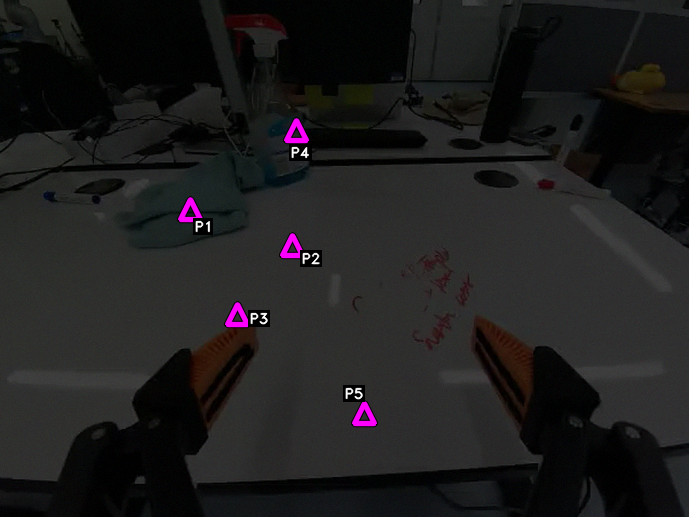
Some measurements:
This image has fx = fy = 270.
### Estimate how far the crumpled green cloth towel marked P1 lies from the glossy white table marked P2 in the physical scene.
approx. 17.6 cm

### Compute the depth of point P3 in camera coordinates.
approx. 30.1 cm

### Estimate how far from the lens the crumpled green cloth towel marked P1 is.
approx. 44.0 cm

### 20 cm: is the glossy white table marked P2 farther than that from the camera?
yes

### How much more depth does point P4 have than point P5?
approx. 33.1 cm

